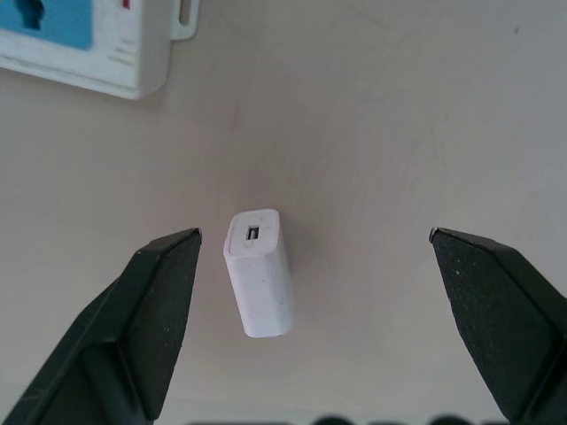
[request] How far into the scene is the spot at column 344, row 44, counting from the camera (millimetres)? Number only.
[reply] 129
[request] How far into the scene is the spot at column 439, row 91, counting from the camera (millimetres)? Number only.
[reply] 140
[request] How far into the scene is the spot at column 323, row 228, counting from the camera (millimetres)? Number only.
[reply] 171
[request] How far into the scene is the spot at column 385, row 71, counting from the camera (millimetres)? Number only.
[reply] 135
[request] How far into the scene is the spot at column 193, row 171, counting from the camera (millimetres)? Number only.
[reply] 153
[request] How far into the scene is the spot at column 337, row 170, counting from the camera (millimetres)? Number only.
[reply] 156
